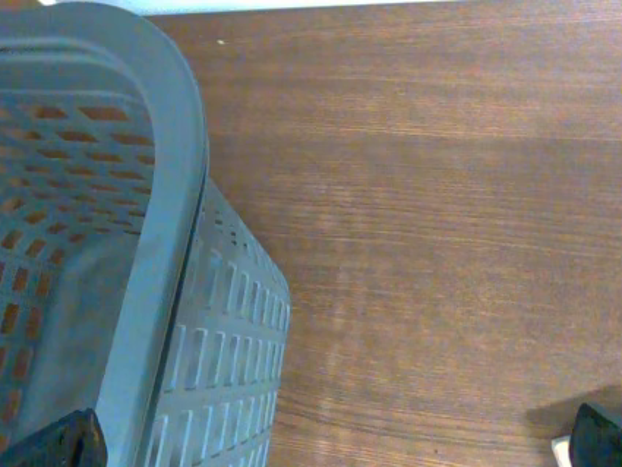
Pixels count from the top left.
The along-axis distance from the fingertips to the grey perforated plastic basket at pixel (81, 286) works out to 32.6cm.
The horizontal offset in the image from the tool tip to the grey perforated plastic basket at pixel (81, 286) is 25.0cm left.
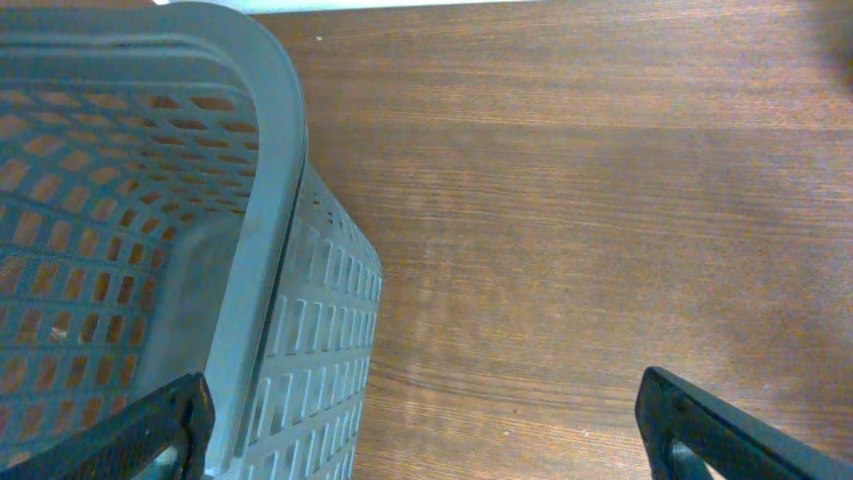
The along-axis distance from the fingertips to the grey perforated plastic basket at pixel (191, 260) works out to 32.6cm.
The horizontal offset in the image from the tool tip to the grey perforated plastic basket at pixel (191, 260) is 25.0cm left.
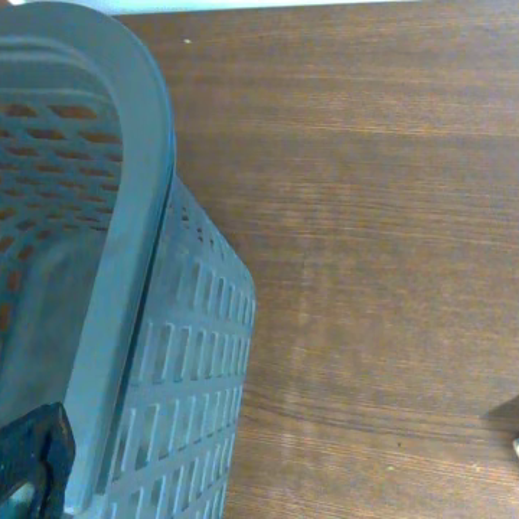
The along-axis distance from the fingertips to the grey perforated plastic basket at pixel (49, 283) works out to 32.5cm.
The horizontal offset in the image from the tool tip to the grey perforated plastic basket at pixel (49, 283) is 25.0cm left.
